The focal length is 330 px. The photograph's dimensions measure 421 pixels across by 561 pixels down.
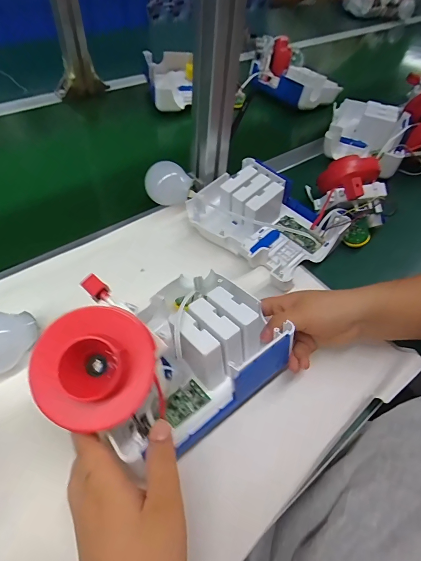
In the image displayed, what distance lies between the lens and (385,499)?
22.9 centimetres

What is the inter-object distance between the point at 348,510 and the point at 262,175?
38.1 centimetres

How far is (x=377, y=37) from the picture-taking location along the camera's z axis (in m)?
1.280

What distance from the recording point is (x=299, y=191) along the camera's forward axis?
0.568m

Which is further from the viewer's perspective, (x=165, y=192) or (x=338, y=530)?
(x=165, y=192)

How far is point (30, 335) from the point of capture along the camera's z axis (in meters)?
0.335

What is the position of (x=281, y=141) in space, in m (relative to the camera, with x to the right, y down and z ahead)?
(0.172, -0.340, 0.810)

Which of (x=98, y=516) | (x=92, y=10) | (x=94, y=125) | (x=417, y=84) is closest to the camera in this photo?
(x=98, y=516)

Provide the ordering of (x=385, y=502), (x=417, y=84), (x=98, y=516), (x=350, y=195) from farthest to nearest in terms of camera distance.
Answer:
1. (x=417, y=84)
2. (x=350, y=195)
3. (x=385, y=502)
4. (x=98, y=516)

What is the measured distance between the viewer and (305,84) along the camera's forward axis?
0.678 m

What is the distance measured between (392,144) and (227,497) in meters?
0.610

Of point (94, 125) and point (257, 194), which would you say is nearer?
point (257, 194)

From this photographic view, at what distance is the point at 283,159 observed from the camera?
0.627 meters

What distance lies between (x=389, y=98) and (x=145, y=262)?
730mm

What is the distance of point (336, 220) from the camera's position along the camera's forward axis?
431mm

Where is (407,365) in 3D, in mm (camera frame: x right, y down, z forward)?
(212, 91, 356)

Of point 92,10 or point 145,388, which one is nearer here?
point 145,388

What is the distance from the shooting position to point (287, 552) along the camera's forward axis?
0.304 metres

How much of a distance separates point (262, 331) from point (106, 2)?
3.923 ft

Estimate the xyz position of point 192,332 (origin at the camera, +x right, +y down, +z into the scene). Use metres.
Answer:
(-0.016, 0.047, 0.301)

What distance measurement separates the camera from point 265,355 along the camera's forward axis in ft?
0.975

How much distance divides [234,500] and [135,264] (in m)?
0.283

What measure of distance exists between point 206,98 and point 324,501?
17.57 inches
